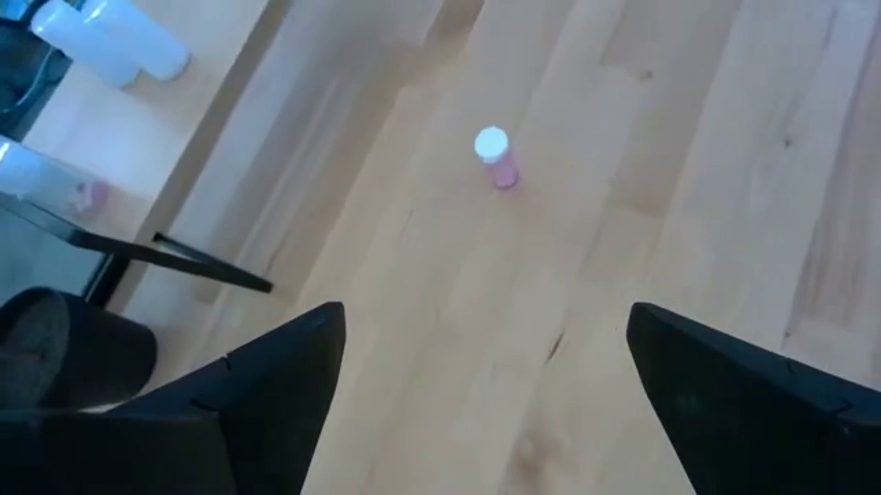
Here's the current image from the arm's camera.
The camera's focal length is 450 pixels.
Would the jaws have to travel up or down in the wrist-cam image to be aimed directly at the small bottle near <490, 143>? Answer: Shift up.
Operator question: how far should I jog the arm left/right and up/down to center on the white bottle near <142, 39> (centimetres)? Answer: The offset is 23.5cm to the left and 9.2cm up.
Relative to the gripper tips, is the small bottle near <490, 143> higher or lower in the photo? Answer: The small bottle near <490, 143> is higher in the photo.
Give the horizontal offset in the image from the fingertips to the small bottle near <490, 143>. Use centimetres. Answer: Roughly 2.4cm to the right.
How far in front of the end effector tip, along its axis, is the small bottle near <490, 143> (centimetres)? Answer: Around 25.3cm forward.
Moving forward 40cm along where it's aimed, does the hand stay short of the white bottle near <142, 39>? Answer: No
